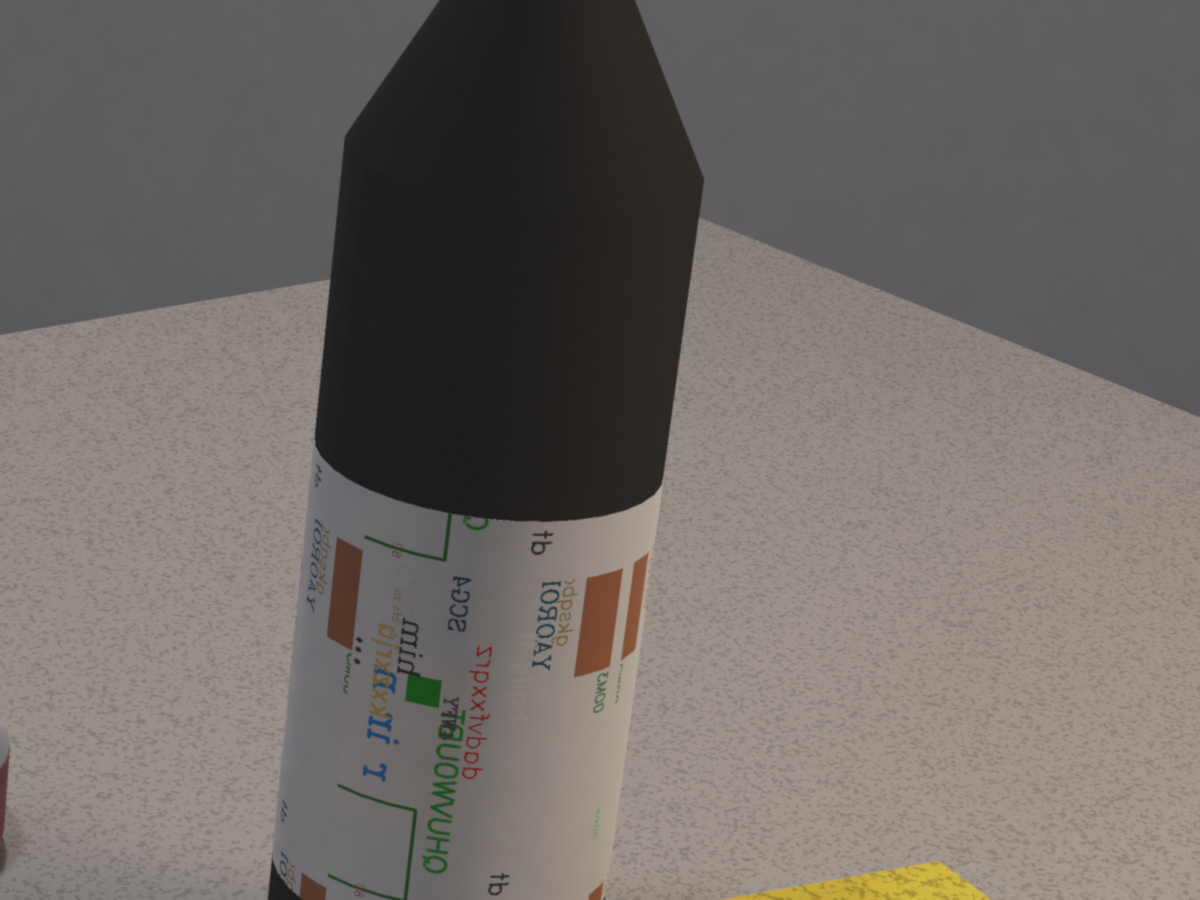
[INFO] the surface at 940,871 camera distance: 98 centimeters
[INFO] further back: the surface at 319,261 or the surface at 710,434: the surface at 319,261
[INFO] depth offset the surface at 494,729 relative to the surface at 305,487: -41 centimeters
